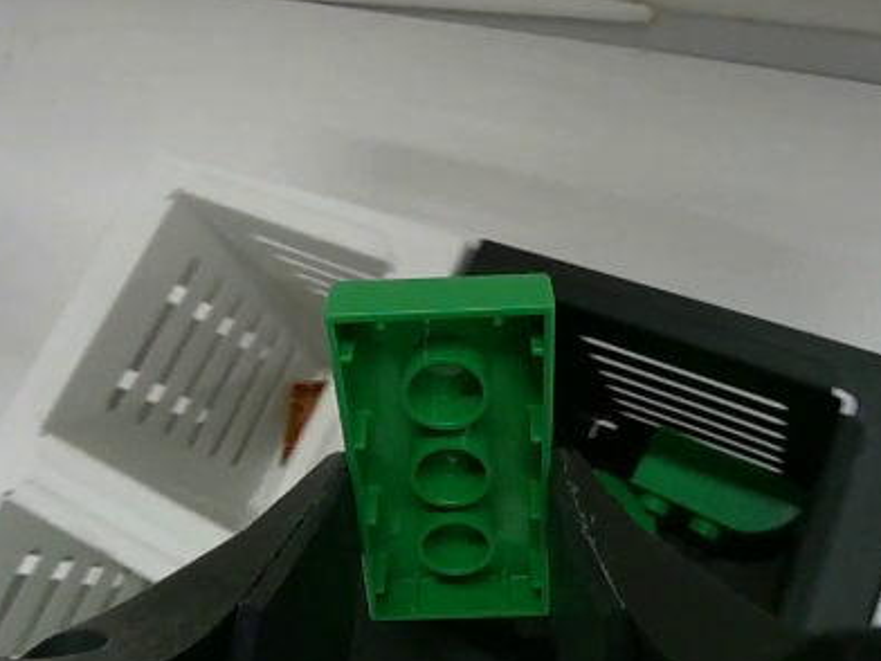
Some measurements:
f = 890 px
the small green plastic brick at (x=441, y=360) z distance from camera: 125 mm
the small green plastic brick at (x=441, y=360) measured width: 30 mm
